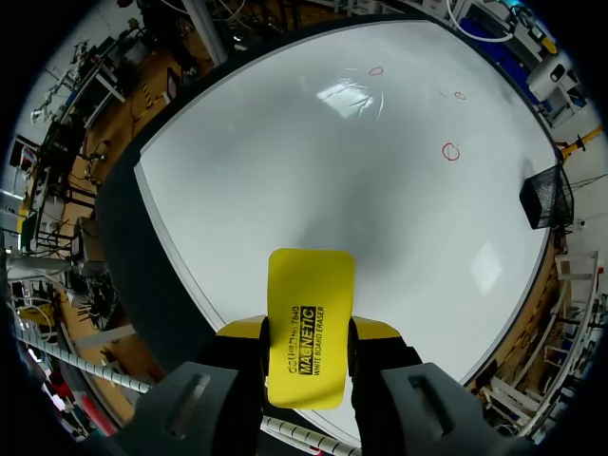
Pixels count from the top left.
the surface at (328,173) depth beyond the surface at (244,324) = 11.2 centimetres
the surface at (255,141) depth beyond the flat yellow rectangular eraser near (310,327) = 11.3 centimetres
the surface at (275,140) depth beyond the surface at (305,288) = 10.8 centimetres
